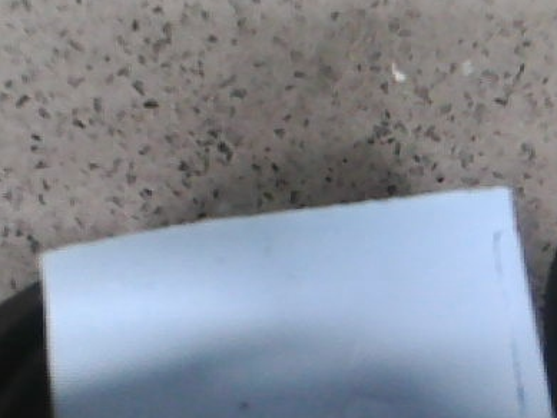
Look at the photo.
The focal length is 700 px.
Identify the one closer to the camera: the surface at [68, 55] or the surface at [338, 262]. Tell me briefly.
The surface at [338, 262].
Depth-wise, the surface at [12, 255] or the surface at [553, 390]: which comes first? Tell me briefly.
The surface at [553, 390], I think.
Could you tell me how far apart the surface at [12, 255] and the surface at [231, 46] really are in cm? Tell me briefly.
Just about 6.1 cm.
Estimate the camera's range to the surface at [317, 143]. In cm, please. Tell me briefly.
Its depth is about 15.0 cm.
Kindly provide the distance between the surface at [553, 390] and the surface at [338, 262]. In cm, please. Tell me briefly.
Around 4.3 cm, point to point.
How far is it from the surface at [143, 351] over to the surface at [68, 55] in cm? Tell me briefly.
Somewhere around 8.6 cm.
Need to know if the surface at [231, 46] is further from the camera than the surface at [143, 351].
yes
